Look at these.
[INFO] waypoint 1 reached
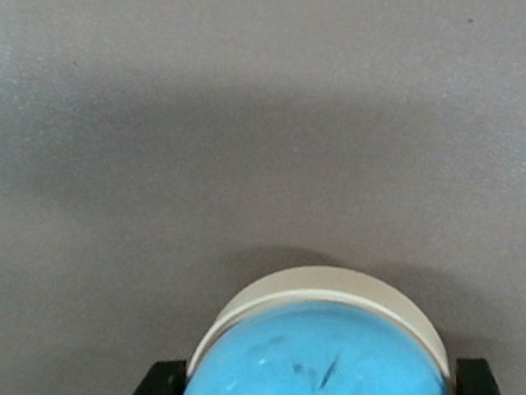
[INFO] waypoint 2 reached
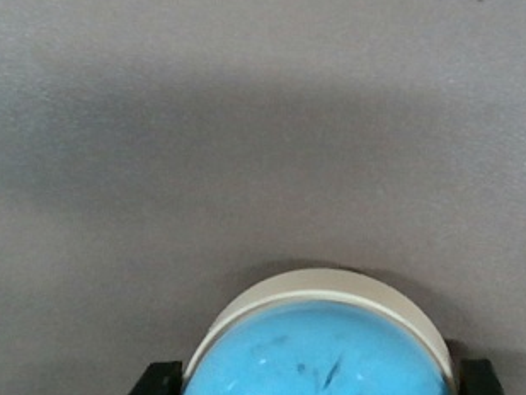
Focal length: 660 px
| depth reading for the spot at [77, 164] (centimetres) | 17.2 |
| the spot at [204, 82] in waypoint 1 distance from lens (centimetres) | 17.9 |
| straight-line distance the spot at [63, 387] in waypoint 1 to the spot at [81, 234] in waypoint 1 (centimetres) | 4.2 |
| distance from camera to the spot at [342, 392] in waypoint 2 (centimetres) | 12.4 |
